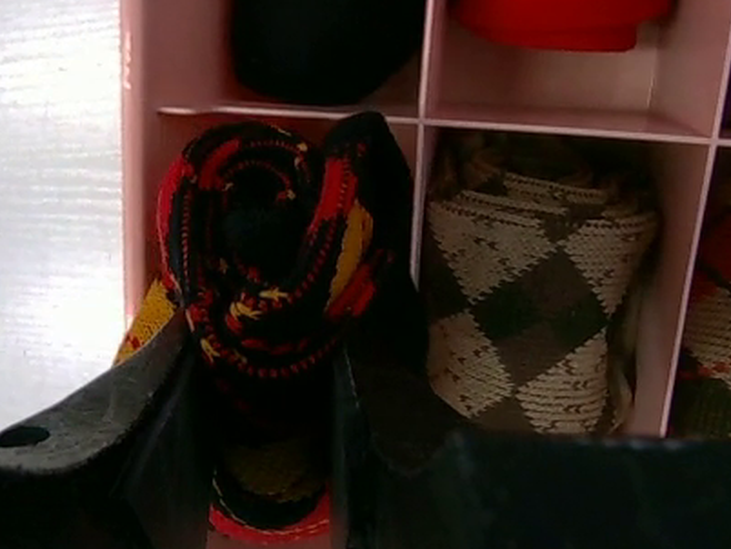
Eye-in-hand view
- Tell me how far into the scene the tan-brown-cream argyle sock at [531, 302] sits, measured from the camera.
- 173 millimetres.
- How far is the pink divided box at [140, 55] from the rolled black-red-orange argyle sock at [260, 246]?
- 59 millimetres.
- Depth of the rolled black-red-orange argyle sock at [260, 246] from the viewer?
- 120 millimetres.
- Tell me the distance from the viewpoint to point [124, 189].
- 158 millimetres.
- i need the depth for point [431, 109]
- 168 millimetres.
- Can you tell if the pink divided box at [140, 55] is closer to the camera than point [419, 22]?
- Yes.
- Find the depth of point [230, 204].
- 125 millimetres.
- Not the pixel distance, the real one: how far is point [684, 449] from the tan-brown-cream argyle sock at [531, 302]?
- 140 millimetres.
